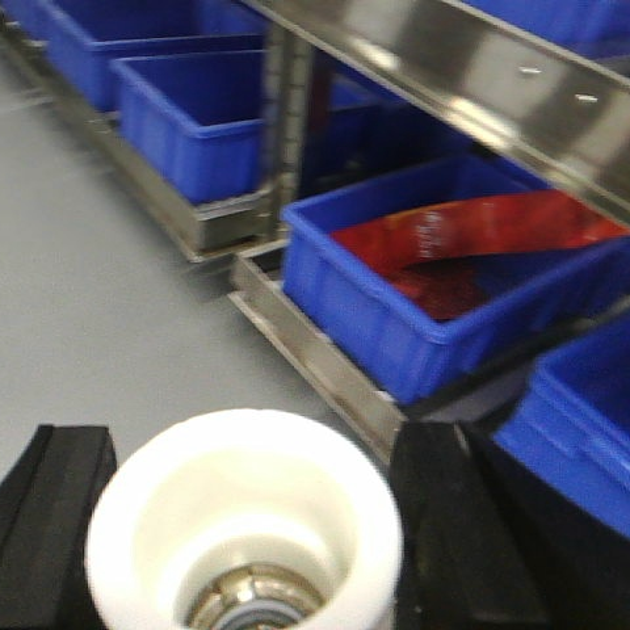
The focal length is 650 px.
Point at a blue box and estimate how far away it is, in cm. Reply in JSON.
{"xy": [397, 330], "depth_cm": 96.8}
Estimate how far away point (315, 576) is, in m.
0.115
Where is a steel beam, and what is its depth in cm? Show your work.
Position in the image: (462, 67)
Edges: (456, 129), (515, 28)
Span in the image = √((515 - 456)² + (129 - 28)²) = 117 px
Real span ≈ 11.3 cm
Distance = focal length × real span / span in the image = 650 × 11.3 / 117 = 62.8 cm
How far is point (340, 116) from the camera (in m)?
1.394
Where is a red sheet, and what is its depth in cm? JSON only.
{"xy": [462, 242], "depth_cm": 124.1}
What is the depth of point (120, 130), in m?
1.532
